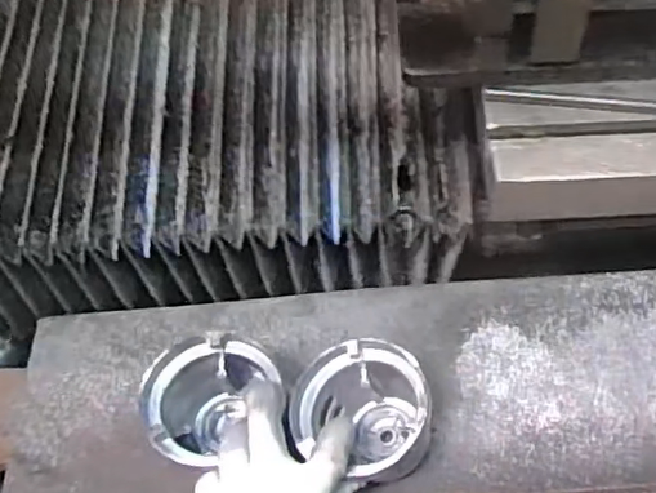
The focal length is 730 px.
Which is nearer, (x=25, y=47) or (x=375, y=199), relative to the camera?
(x=375, y=199)

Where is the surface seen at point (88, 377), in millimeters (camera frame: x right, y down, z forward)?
(-180, 102, 590)

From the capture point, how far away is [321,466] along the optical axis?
438 mm

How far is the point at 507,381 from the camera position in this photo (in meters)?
0.552

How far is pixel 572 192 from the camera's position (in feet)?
1.571

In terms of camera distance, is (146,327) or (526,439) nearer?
(526,439)

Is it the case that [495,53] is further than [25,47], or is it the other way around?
[25,47]

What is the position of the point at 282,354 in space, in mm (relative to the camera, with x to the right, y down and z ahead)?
(-34, 85, 583)

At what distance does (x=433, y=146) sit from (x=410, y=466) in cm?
25.5

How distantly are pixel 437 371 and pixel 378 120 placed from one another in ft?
0.681

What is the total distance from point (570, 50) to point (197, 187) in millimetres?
288

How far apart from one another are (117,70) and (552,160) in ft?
1.214

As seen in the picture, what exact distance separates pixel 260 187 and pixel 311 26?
0.571 ft

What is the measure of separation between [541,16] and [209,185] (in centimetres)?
27.2

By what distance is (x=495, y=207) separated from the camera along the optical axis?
48.4 cm

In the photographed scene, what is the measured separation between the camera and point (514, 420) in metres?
0.536

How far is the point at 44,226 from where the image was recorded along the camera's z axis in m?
0.565

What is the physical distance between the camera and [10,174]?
0.580 meters

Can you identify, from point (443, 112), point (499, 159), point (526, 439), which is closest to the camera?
point (499, 159)

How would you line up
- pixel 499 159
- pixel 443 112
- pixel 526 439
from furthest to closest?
pixel 443 112, pixel 526 439, pixel 499 159

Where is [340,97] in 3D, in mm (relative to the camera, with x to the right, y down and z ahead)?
(13, -122, 622)

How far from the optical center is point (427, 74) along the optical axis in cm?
50.7

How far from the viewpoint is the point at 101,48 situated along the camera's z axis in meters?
0.656
